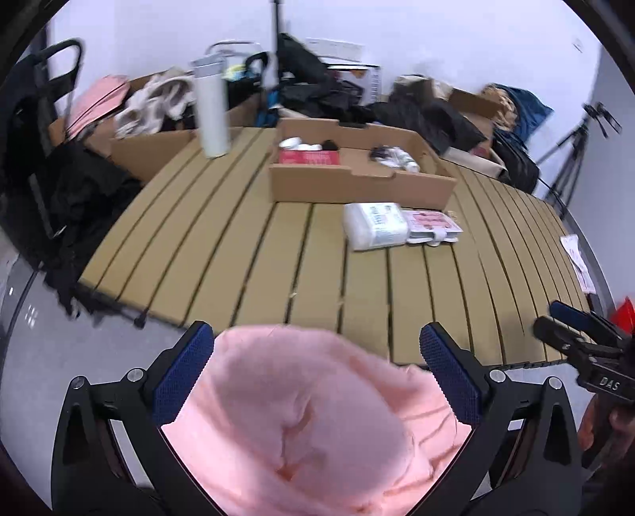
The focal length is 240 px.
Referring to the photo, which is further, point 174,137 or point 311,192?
point 174,137

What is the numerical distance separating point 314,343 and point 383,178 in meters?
0.267

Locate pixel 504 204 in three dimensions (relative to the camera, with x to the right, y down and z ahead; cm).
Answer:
(47.9, -12.3, 47.6)

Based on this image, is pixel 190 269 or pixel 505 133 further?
pixel 505 133

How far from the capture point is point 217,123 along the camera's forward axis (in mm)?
422

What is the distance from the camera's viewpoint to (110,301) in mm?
251

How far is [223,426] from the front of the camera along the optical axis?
149 millimetres

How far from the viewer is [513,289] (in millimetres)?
313

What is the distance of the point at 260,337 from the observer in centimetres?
20.2

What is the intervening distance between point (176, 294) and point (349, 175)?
11.54 inches

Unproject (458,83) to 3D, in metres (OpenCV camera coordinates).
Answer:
(0.641, -0.757, 0.756)

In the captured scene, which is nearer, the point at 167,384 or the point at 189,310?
the point at 167,384

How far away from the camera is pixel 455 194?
46.5 cm

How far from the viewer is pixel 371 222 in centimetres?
31.7

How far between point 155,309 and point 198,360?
0.227 metres

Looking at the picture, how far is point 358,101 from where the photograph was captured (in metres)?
0.877

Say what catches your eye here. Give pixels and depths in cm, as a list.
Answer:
- tall white bottle (211, 111): 39.6 cm
- slatted tan table (246, 254): 31.8 cm

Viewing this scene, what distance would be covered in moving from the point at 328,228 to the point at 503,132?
102.6 centimetres
